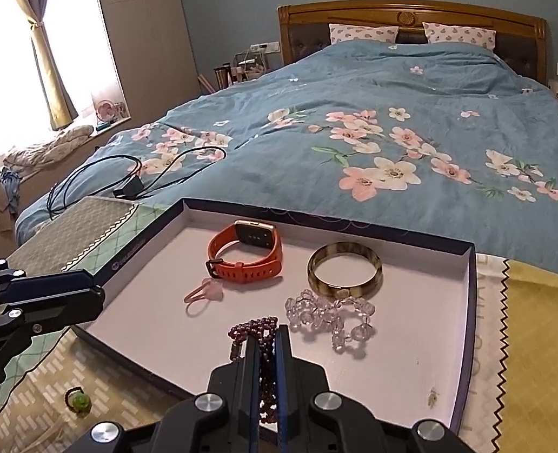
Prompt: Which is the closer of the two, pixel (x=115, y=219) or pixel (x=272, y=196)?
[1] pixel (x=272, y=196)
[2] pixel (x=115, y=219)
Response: [2]

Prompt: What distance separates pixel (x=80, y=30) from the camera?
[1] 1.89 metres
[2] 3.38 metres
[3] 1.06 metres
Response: [1]

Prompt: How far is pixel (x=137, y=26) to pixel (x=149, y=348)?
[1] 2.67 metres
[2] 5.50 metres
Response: [1]

